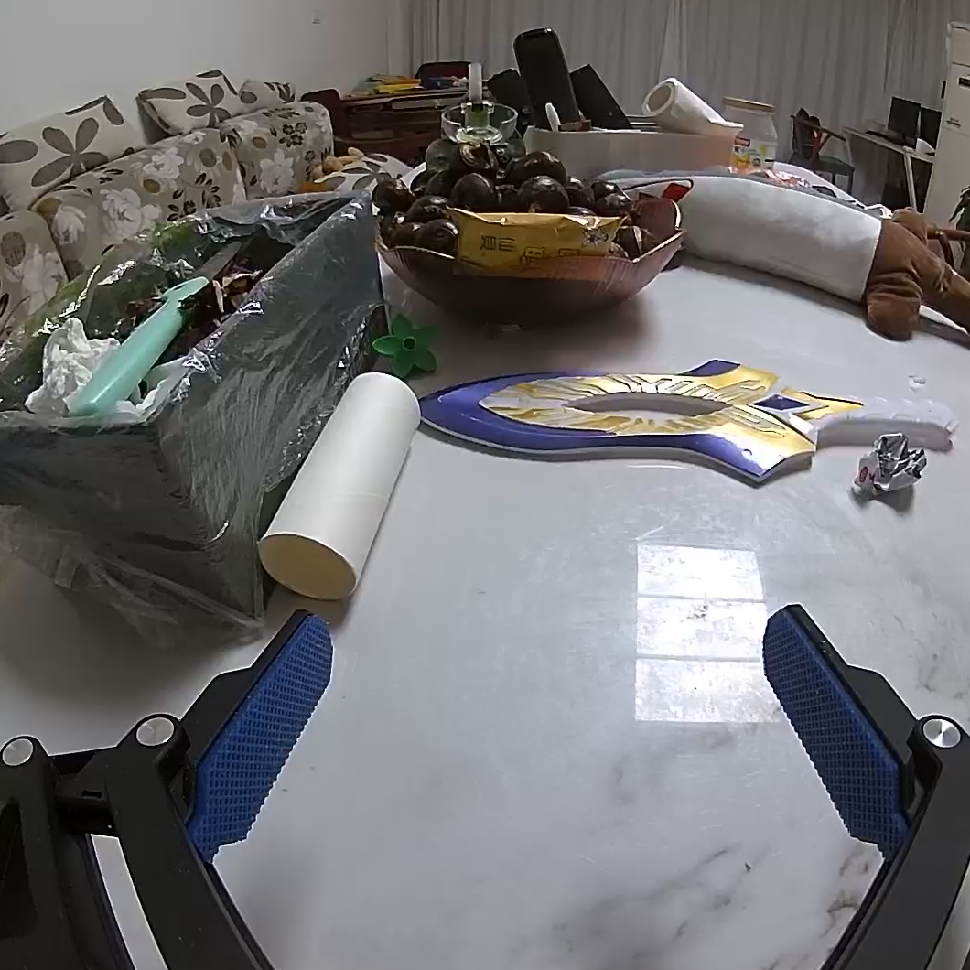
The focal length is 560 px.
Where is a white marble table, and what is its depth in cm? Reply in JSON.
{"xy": [546, 786], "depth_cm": 15.2}
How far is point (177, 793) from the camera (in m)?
0.06
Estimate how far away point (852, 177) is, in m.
3.42
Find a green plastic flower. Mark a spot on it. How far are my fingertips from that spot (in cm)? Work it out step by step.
Where the fingertips would meet: at (548, 611), depth ~ 13.1 cm
Green plastic flower: at (404, 344), depth ~ 31.5 cm
Forward = object depth - fingertip depth = 31.5 - 13.1 = 18.4 cm
Right of the fingertips ~ -8.4 cm
Down from the fingertips ~ -10.5 cm
Total distance = sqrt(forward**2 + right**2 + down**2) = sqrt(18.4**2 + (-8.4)**2 + (-10.5)**2) = 22.8 cm
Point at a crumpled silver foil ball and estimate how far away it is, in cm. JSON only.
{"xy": [889, 463], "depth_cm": 24.9}
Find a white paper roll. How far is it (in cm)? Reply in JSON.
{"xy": [340, 484], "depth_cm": 20.1}
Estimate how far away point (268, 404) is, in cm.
19.2
